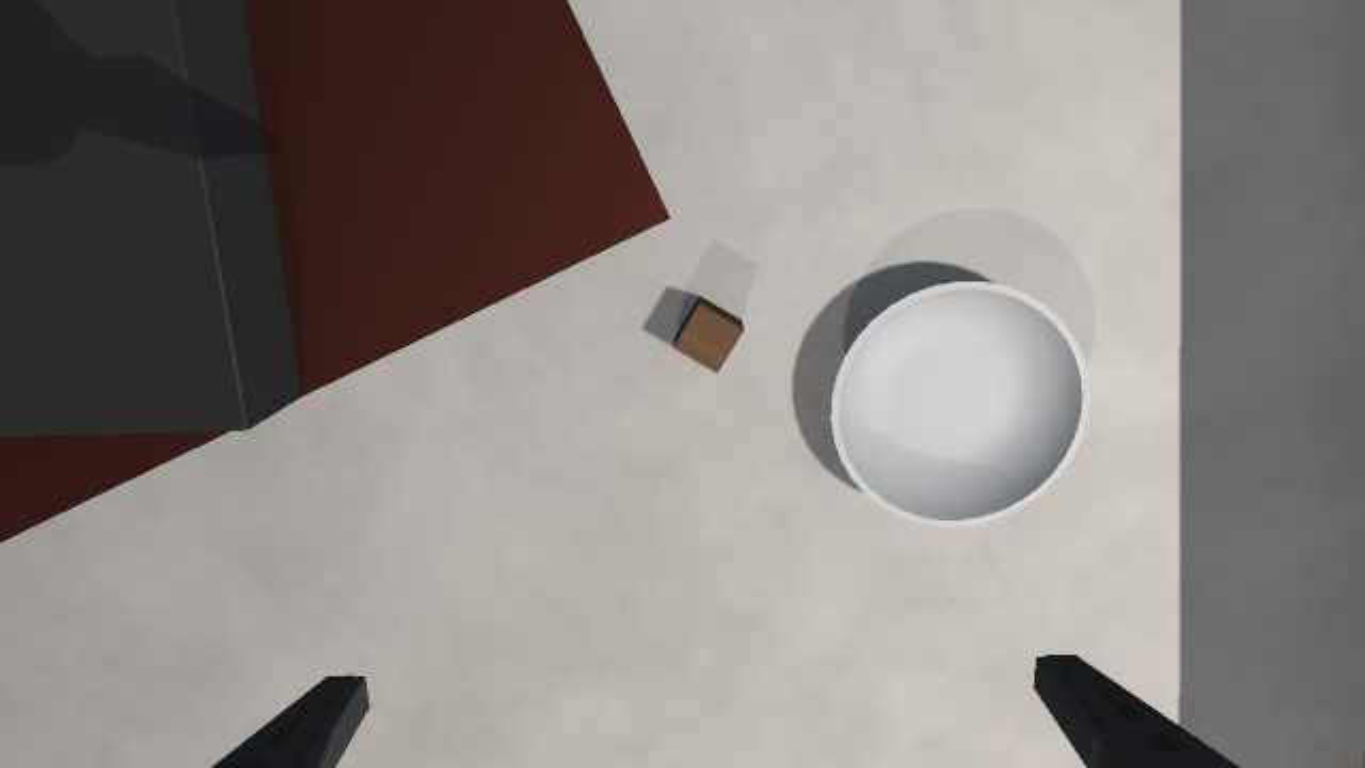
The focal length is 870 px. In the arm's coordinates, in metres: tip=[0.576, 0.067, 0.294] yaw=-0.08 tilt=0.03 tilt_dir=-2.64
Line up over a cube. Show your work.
Cube: pixel (709, 333)
Going straight down, the gripper lands at: (701, 323)
Offset right in the picture ≈ 0.002 m
Offset up in the picture ≈ -0.005 m
Picture right, in the arm's axes = (cos(yaw), sin(yaw)) = (cos(-0.08), sin(-0.08)) = (0.997, -0.080)
Picture up, in the arm's axes = (-sin(yaw), cos(yaw)) = (0.080, 0.997)
Move = offset right · picture right + offset up · picture up = 0.002 · (0.997, -0.080) + (-0.005) · (0.080, 0.997) = (0.002, -0.005) m
Target = tip + move = (0.576, 0.067) + (0.002, -0.005) = (0.578, 0.062) m
Length of the move = √(0.002² + (-0.005)²) = 0.005 m
Lined up already (within 0.02 m)? 0.005 < 0.02, so yes
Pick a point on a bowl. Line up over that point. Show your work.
Bowl: pixel (960, 404)
Going straight down, the gripper lands at: (701, 323)
Offset right in the picture ≈ 0.108 m
Offset up in the picture ≈ -0.041 m
Picture right, in the arm's axes = (cos(yaw), sin(yaw)) = (cos(-0.08), sin(-0.08)) = (0.997, -0.080)
Picture up, in the arm's axes = (-sin(yaw), cos(yaw)) = (0.080, 0.997)
Move = offset right · picture right + offset up · picture up = 0.108 · (0.997, -0.080) + (-0.041) · (0.080, 0.997) = (0.104, -0.050) m
Target = tip + move = (0.576, 0.067) + (0.104, -0.050) = (0.680, 0.017) m
Length of the move = √(0.104² + (-0.050)²) = 0.115 m
Lined up already (within 0.02 m)? 0.115 ≥ 0.02, so no
